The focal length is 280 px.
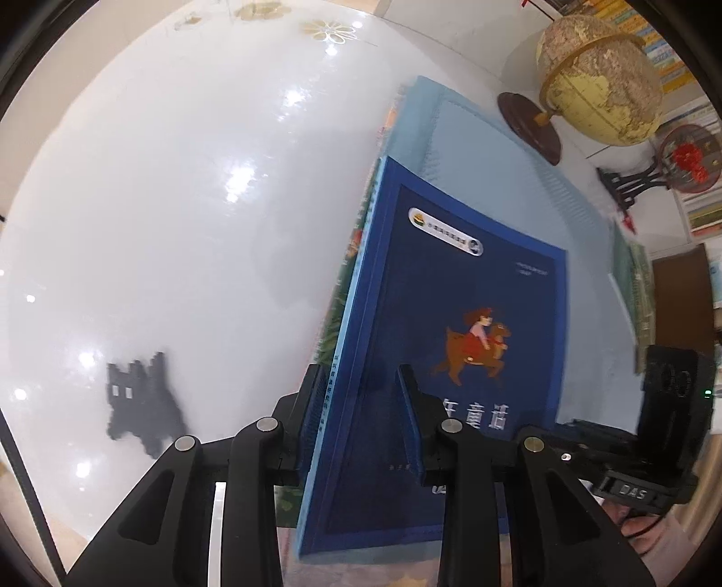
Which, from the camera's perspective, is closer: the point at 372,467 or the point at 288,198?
the point at 372,467

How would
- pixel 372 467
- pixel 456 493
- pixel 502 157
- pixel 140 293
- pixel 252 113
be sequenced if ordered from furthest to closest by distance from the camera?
pixel 502 157
pixel 252 113
pixel 140 293
pixel 372 467
pixel 456 493

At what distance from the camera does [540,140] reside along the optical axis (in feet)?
0.903

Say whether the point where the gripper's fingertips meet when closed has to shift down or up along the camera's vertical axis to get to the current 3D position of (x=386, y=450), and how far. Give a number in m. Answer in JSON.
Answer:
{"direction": "down", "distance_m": 0.036}

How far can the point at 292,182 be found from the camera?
187mm

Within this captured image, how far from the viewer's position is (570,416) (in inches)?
9.07

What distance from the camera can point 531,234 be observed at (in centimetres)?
24.7

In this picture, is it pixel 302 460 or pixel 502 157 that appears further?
pixel 502 157

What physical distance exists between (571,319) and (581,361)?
0.188 ft

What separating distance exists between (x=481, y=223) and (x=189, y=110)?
10.22 inches

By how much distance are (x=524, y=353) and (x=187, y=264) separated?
0.228m

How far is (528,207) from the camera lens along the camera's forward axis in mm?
253

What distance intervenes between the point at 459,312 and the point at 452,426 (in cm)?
8.4

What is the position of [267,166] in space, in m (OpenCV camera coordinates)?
(-0.066, -0.100, 0.183)

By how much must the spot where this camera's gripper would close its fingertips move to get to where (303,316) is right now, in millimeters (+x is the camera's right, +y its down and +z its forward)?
(-34, -25, 46)

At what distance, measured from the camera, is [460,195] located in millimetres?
224

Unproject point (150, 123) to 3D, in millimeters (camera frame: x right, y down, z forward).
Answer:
(-187, -160, 159)

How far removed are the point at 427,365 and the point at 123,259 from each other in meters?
0.210

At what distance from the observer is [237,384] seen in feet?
0.522

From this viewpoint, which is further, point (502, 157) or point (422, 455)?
point (502, 157)

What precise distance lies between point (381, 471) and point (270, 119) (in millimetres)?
258

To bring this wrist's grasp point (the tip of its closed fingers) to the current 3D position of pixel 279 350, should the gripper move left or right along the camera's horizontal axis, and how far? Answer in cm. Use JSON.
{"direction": "left", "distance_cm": 4.9}

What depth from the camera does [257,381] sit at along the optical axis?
163mm

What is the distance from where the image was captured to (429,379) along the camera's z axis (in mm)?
133

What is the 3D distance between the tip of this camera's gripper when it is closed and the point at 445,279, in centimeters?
6.9

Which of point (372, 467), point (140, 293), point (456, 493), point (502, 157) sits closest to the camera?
point (456, 493)

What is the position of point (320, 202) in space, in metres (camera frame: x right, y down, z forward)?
(-0.026, -0.070, 0.190)
